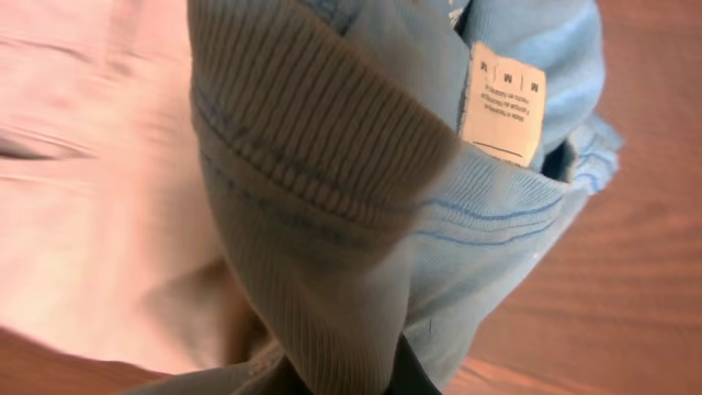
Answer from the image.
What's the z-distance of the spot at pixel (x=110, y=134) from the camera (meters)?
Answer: about 0.227 meters
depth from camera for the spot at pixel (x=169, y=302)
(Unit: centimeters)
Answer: about 23.1 centimeters
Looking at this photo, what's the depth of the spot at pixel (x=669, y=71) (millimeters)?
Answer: about 185 millimeters
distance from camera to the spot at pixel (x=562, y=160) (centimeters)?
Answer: about 17.9 centimeters
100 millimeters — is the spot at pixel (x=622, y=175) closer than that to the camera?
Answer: nope
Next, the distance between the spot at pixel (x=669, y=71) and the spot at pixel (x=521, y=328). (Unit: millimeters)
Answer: about 165 millimeters
